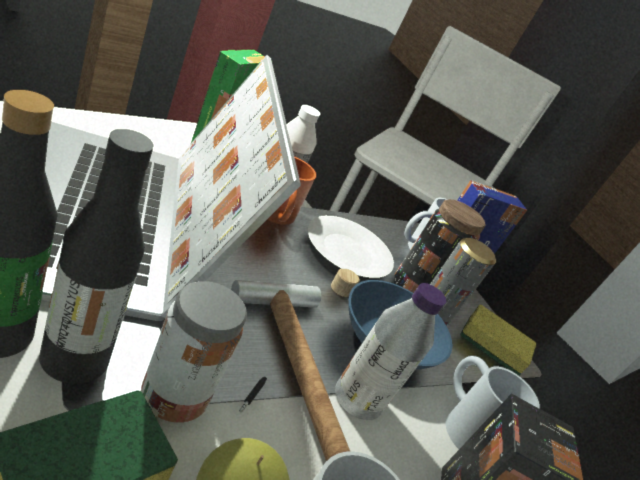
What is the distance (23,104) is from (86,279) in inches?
5.14

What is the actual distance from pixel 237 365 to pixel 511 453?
275 millimetres

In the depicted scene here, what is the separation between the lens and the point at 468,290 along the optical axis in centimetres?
71.9

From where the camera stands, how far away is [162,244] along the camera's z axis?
64.9cm

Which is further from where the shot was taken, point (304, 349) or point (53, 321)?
point (304, 349)

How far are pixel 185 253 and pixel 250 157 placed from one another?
0.13 metres

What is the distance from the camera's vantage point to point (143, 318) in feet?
1.84

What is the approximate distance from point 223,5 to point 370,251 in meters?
1.38

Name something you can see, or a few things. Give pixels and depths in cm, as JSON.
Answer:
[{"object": "bottle", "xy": [390, 354], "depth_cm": 52.8}, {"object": "hammer", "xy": [299, 353], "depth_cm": 58.2}]

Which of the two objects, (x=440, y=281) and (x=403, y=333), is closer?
(x=403, y=333)

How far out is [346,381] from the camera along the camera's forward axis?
57.5 centimetres

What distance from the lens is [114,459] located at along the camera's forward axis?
1.331ft

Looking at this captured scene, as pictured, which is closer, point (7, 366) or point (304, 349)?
point (7, 366)

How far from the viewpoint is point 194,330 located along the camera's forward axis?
42.0cm

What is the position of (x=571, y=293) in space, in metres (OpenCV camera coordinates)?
(1.225, 0.261, 2.636)

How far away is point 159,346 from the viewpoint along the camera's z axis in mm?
449

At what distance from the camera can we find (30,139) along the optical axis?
36.9 centimetres

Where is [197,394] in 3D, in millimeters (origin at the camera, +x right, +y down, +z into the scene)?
(-104, 131, 460)
